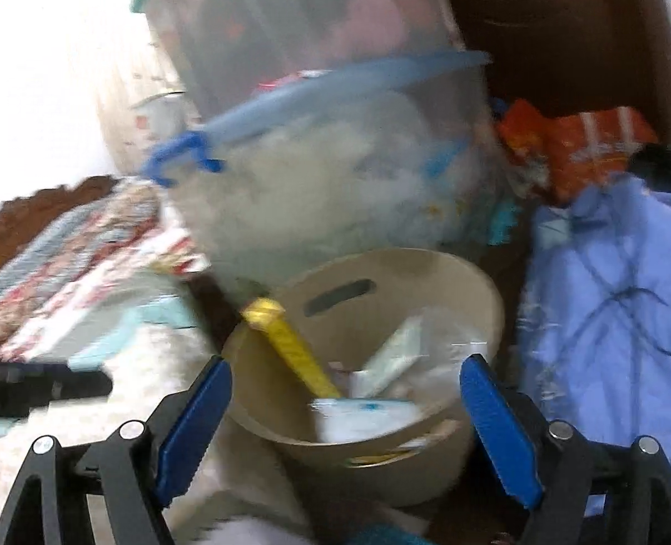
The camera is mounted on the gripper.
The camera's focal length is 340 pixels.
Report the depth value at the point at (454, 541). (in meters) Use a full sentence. From the lens, the point at (454, 541) is about 0.248 meters away.
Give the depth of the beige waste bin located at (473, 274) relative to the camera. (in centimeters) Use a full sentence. From the lens, the beige waste bin located at (473, 274) is about 24.8 centimeters away.
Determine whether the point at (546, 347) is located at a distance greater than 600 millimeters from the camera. No.
